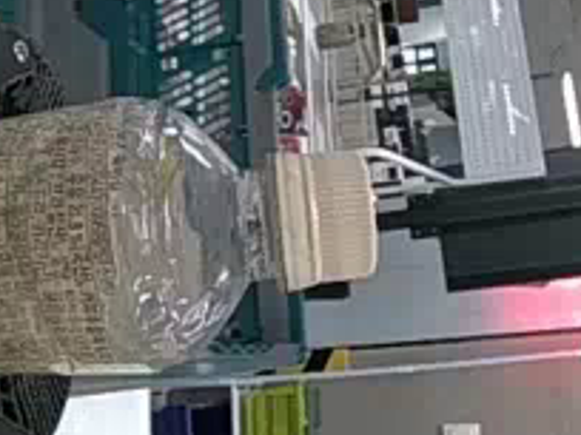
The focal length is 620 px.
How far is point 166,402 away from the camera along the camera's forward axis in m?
2.093

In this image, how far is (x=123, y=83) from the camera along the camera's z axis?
281 mm

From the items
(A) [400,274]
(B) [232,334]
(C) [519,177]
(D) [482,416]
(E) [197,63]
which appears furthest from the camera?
(A) [400,274]

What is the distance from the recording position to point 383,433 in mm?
2161

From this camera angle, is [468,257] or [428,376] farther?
[428,376]

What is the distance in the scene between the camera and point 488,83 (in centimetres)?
162.9

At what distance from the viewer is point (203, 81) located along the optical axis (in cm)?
61.0

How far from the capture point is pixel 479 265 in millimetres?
1573

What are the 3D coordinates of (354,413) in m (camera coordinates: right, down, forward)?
(0.233, 0.714, 2.209)

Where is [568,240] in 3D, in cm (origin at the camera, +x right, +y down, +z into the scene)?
(68.7, 5.7, 151.7)

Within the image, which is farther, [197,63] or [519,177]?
[519,177]

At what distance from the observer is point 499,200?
1493 millimetres

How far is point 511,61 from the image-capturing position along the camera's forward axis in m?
1.633

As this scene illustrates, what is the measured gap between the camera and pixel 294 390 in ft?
6.454

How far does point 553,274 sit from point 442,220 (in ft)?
1.077

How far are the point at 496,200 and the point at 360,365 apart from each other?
998mm

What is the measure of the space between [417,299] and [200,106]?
1789mm

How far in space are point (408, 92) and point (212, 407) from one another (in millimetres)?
7501

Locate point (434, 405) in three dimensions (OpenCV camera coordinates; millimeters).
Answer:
(507, 663, 2142)

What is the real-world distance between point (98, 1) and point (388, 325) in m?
2.082

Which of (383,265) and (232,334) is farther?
(383,265)

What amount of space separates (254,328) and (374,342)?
1.788 metres

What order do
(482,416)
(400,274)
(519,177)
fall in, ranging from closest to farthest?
(519,177) → (482,416) → (400,274)
